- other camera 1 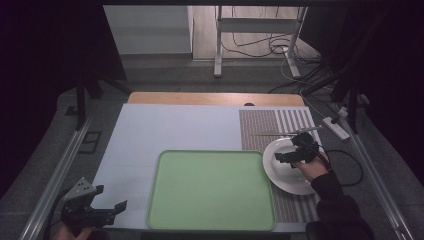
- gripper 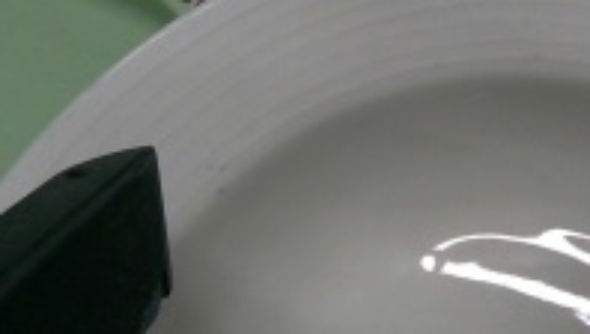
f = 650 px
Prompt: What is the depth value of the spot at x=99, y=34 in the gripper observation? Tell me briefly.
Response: Approximately 0.17 metres.

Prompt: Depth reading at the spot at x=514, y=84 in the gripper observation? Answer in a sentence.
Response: Its depth is about 0.12 metres.

